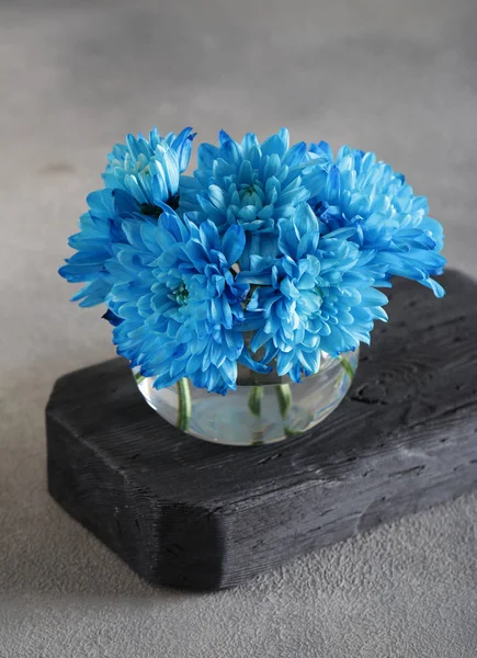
Query: Judging by the image, how wide do you think the blue flower bouquet near (248, 273) is?
Result: 15.3 centimetres
Query: gripper aperture needed for the green flower stem near (183, 405)?
Result: 0.6 centimetres
Query: Any idea how wide the blue chrysanthemum flower near (179, 301) is?
Result: 7.2 centimetres
